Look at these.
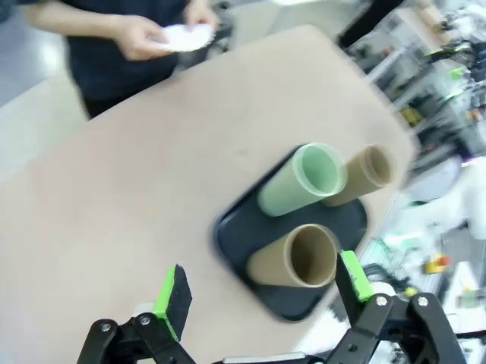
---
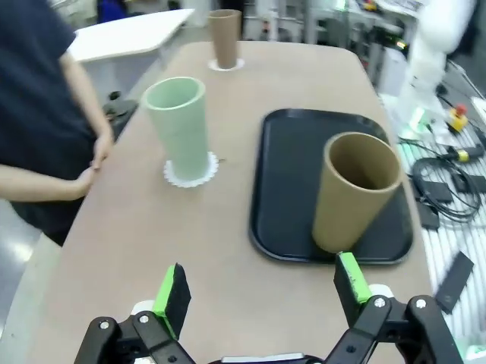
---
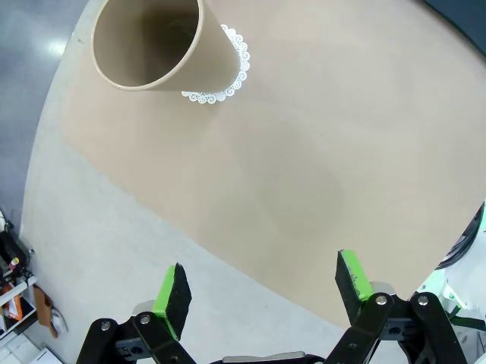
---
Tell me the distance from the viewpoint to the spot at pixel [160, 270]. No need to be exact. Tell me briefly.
Maybe 1.42 m.
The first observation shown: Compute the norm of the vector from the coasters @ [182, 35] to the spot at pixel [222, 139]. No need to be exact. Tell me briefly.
Around 0.23 m, point to point.
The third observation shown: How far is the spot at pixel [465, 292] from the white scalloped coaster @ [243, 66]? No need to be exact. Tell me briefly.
Somewhere around 0.56 m.
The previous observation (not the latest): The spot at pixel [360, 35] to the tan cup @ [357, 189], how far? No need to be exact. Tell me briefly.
They're about 2.37 m apart.
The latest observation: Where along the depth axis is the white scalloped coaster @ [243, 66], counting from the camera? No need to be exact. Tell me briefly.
Estimated at 0.29 m.
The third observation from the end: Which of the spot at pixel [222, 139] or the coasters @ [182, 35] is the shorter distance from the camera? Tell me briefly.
Pretty sure it's the coasters @ [182, 35].
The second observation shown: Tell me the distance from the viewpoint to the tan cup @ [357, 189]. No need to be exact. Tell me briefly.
Close to 0.25 m.
